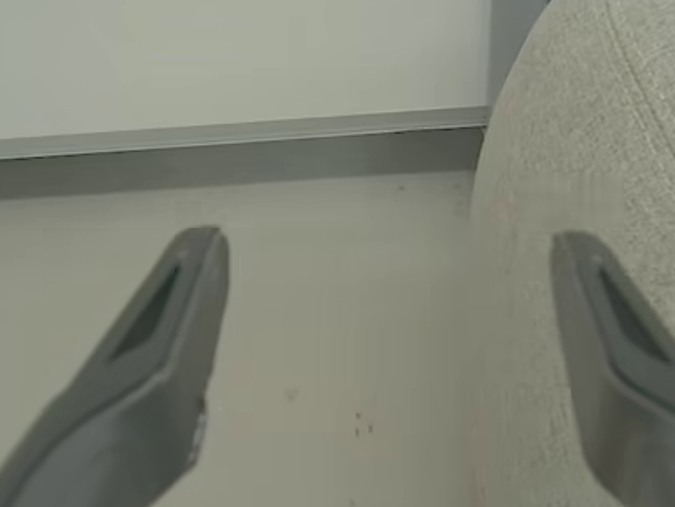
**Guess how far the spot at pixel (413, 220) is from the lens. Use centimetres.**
66.5 centimetres

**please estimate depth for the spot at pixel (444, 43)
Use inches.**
24.0 inches

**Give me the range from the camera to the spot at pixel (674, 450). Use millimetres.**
76 millimetres

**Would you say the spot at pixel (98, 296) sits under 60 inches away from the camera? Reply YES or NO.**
YES

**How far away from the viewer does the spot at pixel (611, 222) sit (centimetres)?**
21.7 centimetres

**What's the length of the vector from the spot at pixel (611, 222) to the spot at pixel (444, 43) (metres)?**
0.421 metres

